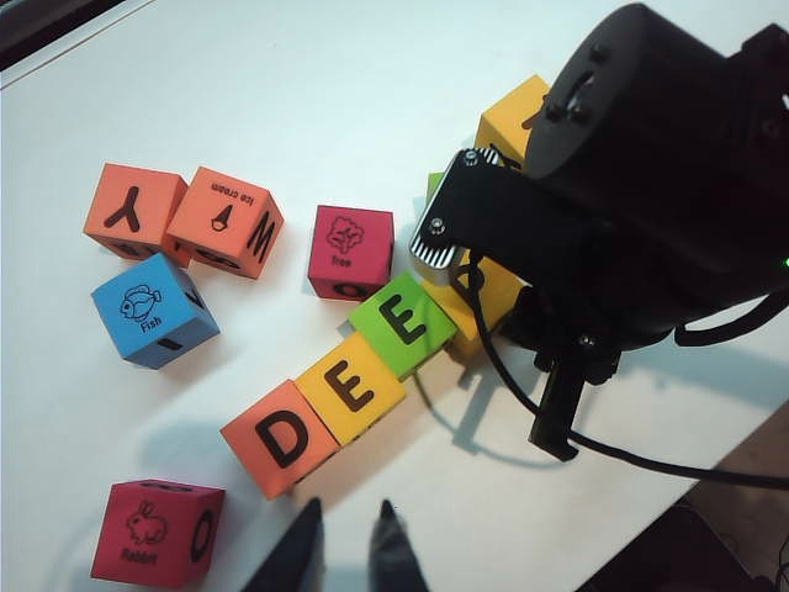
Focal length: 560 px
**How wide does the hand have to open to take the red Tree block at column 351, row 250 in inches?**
2.1 in

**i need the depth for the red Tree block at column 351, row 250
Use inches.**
14.2 in

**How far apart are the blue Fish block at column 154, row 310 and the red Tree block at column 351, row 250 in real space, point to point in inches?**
5.0 in

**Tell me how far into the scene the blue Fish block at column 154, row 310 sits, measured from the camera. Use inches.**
13.8 in

